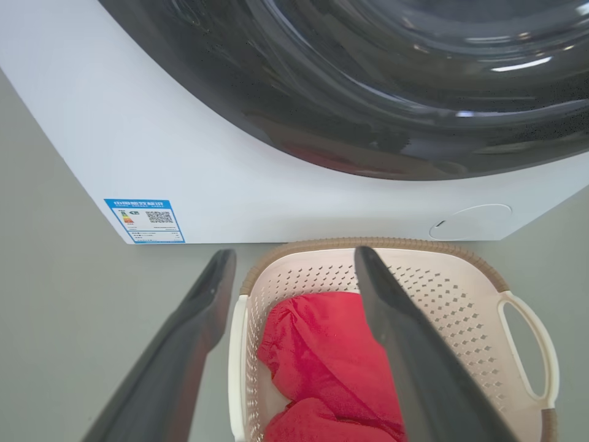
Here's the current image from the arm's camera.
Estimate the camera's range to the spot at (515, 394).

About 30.1 centimeters.

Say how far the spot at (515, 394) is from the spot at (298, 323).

About 24.5 centimeters.

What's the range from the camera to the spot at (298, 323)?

About 36.8 centimeters.

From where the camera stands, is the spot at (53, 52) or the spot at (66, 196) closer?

The spot at (53, 52).

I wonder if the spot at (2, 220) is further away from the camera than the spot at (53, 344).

Yes.

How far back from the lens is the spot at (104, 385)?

About 34.7 centimeters.

